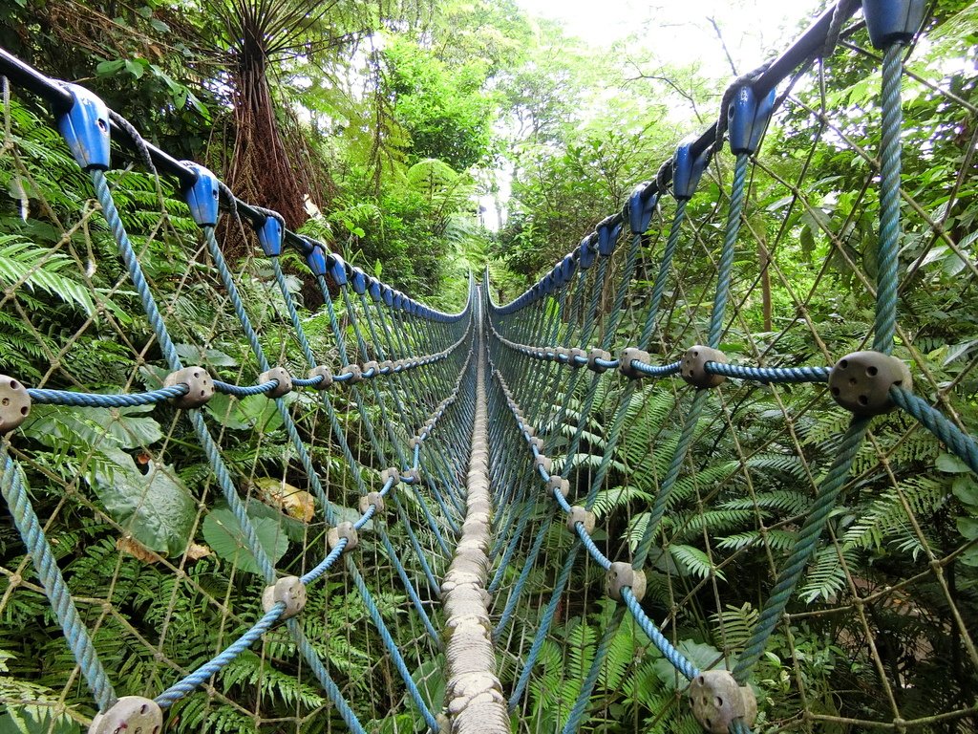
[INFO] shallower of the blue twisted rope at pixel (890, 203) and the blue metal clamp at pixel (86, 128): blue twisted rope
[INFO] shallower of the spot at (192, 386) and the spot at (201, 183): spot at (192, 386)
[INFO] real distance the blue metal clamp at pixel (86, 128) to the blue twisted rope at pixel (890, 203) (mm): 1101
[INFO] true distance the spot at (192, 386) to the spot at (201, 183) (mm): 472
